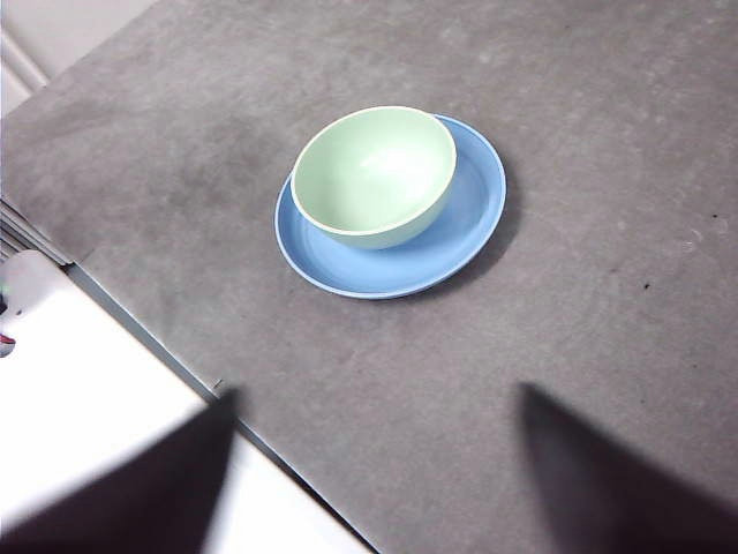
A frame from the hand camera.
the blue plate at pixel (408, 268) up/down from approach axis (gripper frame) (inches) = 2.9 down
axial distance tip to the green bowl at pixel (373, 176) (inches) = 14.3
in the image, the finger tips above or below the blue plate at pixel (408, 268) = below
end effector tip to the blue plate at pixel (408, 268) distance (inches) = 11.7
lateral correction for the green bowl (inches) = 0.2 to the left
